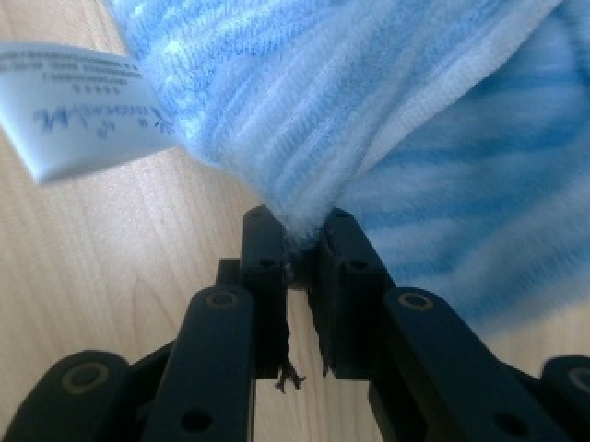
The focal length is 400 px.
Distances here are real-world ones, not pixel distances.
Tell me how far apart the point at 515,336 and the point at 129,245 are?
0.151 m

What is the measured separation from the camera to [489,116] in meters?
0.118

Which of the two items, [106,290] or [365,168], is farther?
[106,290]

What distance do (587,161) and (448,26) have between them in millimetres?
62

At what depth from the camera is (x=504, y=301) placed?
0.146 metres

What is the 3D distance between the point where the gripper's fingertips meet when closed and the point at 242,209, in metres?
0.031

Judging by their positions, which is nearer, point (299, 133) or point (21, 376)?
point (299, 133)

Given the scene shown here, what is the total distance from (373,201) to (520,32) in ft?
0.181

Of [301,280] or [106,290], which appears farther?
[106,290]

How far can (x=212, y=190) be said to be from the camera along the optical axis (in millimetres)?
133

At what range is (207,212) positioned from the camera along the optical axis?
13.6 centimetres

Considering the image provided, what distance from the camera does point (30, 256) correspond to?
13.2cm

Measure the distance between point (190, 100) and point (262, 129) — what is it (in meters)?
0.020

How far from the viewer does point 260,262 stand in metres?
0.081

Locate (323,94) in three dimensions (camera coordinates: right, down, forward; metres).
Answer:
(0.007, -0.030, 0.097)

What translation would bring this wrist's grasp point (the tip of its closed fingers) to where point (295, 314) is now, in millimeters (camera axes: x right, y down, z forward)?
(2, 28, 38)

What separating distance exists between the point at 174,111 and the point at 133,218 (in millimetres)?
49

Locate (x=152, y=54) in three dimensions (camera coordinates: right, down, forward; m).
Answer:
(-0.035, -0.040, 0.093)

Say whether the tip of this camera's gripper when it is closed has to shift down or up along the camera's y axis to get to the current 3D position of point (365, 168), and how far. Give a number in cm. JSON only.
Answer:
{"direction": "up", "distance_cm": 2.1}

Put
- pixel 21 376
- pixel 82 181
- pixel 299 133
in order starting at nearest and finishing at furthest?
pixel 299 133 → pixel 82 181 → pixel 21 376

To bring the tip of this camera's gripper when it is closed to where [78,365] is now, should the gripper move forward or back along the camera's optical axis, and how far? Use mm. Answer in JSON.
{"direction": "back", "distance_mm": 56}

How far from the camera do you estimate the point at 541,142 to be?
0.408 feet

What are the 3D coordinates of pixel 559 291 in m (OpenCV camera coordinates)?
(0.088, 0.024, 0.143)

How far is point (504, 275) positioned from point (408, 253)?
0.115 ft

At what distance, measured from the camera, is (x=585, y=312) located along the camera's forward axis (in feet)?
0.548

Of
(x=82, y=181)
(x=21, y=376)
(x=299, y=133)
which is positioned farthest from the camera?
(x=21, y=376)

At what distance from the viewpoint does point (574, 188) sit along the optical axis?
128 millimetres
